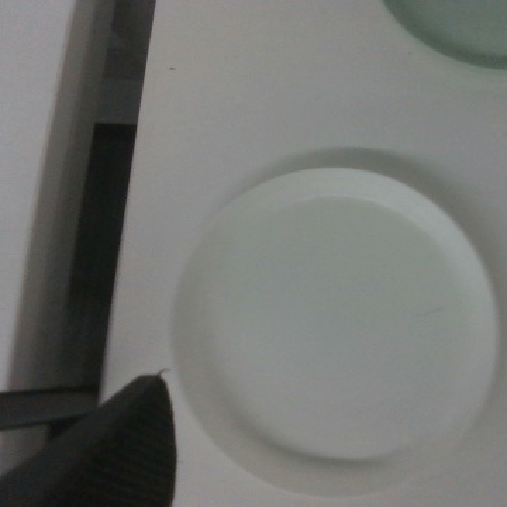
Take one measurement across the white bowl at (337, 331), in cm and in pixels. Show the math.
Real span ≈ 18.7 cm
Opposite edges: (173, 329), (497, 329)
Apparent span = 497 - 173 = 324 px
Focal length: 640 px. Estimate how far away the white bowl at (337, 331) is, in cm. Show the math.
Depth = focal length · real span / apparent span = 640 · 18.7 / 324 = 36.9 cm
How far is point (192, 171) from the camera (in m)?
0.405
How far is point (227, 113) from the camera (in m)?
0.413
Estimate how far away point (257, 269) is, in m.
0.385
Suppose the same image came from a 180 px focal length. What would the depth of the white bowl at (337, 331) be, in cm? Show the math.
Depth = focal length · real span / apparent span = 180 · 18.7 / 324 = 10.4 cm
